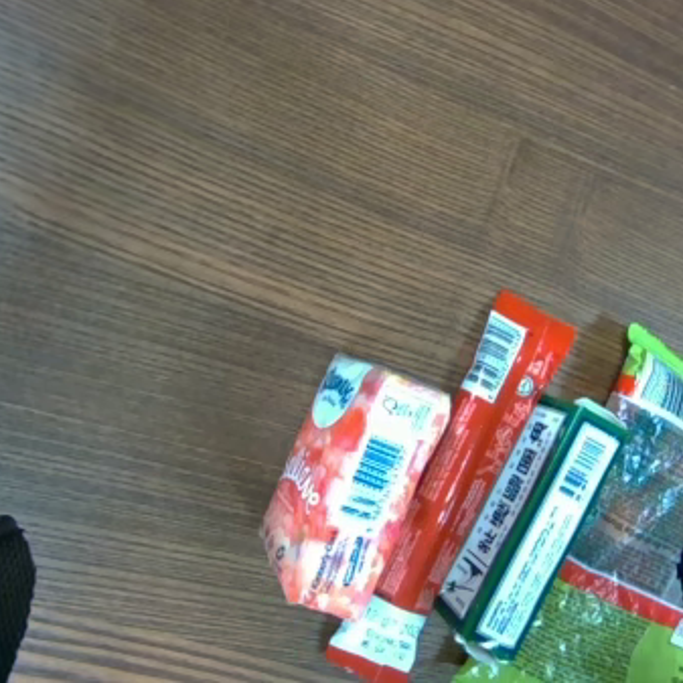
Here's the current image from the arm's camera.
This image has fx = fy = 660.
the red stick packet located at (527, 339) observed depth: 25.4 cm
the red stick packet located at (527, 339) sideways correction: 6.5 cm to the right
